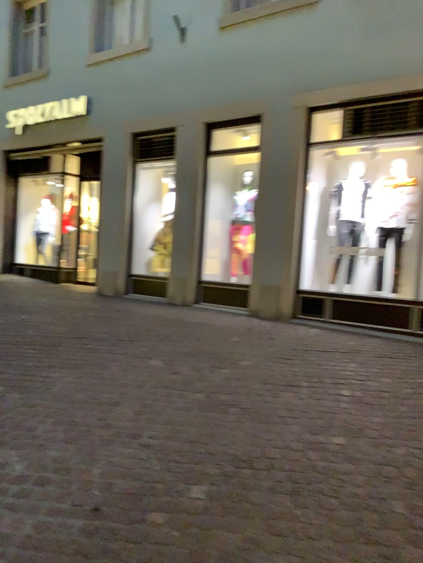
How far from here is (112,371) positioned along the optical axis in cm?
376

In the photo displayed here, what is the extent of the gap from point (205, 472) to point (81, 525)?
66 cm

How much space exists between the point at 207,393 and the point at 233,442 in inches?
28.1

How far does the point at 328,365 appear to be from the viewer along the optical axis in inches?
159

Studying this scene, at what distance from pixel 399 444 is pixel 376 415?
36 cm

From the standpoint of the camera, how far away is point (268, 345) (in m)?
4.63

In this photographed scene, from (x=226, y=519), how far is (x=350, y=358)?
2561 millimetres

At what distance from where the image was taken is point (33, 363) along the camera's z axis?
3852 millimetres

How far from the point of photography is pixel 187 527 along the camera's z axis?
195 cm

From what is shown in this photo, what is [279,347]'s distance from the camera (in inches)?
179

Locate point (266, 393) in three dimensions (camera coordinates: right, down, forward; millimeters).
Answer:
(407, 863, 3400)

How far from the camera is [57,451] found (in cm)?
253

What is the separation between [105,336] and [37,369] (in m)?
1.07

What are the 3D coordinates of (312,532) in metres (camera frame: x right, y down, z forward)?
(0.42, 1.07, 1.94)

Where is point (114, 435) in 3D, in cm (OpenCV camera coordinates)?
(-56, 94, 272)

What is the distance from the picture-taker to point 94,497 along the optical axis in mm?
2135

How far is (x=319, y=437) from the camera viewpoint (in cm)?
277
